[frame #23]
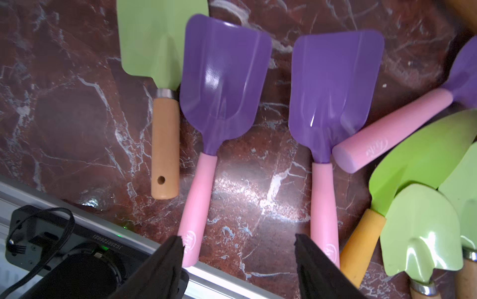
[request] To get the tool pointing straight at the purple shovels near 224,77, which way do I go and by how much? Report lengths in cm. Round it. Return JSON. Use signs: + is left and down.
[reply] {"left_cm": 1, "down_cm": -7}
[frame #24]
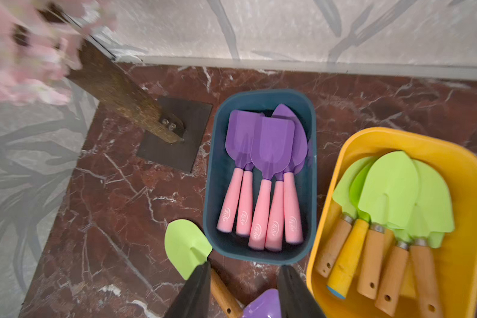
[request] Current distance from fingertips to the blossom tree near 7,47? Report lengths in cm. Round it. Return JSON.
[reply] {"estimate_cm": 22}
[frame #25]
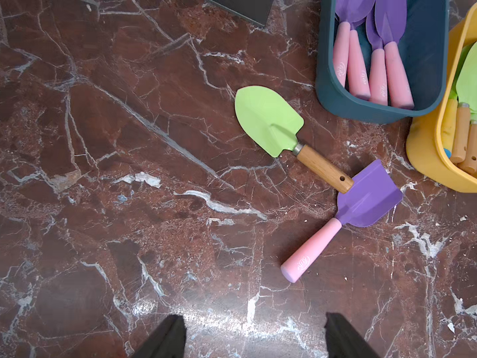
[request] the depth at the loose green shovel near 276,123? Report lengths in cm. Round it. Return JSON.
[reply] {"estimate_cm": 31}
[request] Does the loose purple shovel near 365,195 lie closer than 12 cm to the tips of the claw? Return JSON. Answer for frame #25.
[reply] {"estimate": false}
